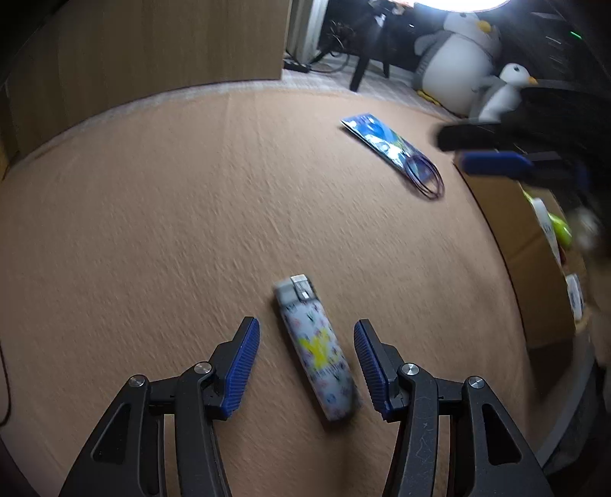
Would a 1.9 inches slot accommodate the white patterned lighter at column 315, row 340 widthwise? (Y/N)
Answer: Y
